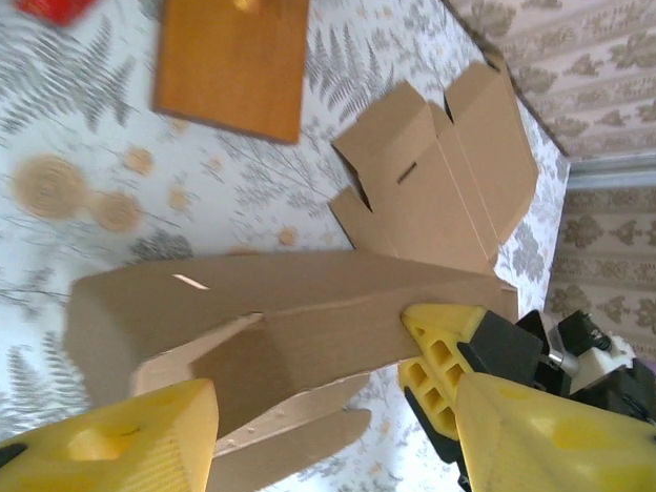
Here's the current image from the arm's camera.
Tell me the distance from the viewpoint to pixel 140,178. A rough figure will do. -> It's roughly 29 centimetres from the lens.
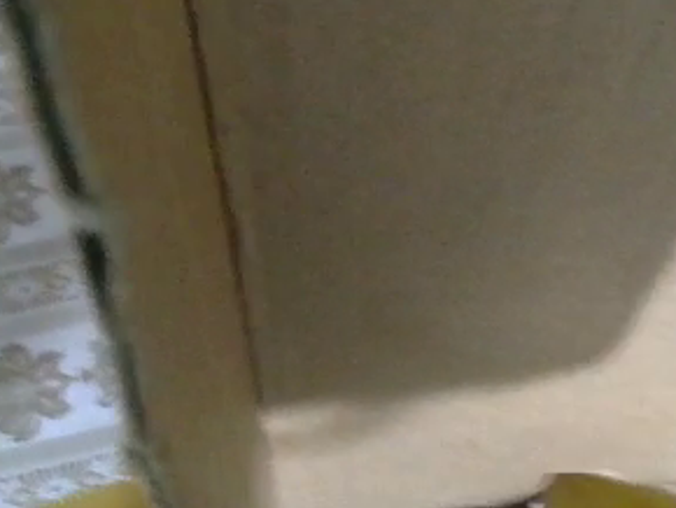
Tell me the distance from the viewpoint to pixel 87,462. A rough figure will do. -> It's roughly 65 centimetres from the lens.
